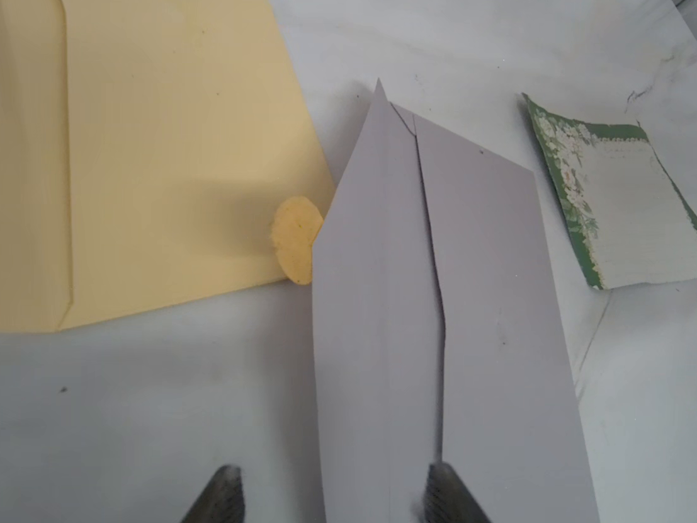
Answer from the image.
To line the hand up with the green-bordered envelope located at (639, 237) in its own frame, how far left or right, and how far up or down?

Right by 21.1 cm, down by 3.8 cm.

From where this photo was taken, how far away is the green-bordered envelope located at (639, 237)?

Approximately 29.6 cm.

